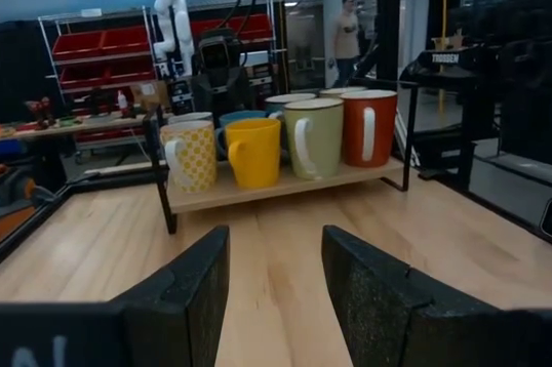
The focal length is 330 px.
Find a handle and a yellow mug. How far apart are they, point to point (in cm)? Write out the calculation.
Handle: at (303, 125), depth ≈ 51.2 cm
Yellow mug: at (252, 132), depth ≈ 49.7 cm
Offset in the image plane ≈ 7.9 cm
Depth offset = 51.2 - 49.7 = 1.5 cm
Straight-line distance = √(offset in the image plane² + depth offset²) = √(7.9² + 1.5²) = 8.0 cm
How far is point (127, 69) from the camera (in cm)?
439.3
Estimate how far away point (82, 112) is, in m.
3.982
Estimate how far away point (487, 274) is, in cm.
35.4
